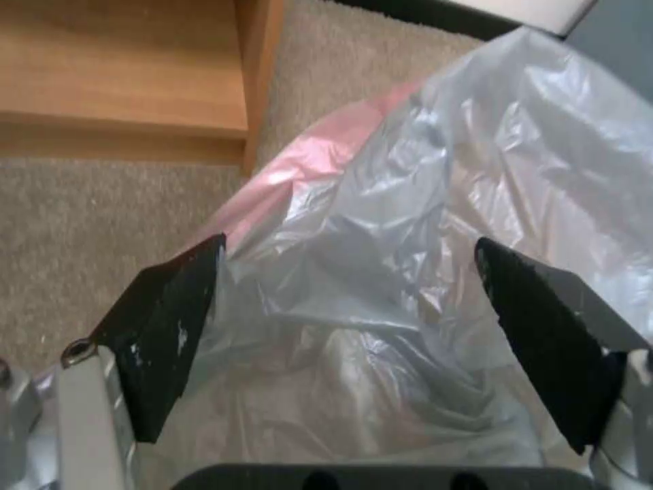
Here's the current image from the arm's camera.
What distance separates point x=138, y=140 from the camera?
38.6 centimeters
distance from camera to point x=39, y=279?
33.1 centimeters
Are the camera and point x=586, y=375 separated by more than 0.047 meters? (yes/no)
yes
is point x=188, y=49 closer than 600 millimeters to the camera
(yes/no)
yes
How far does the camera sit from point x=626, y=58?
68.7 centimeters
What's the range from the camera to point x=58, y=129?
35.0 centimeters
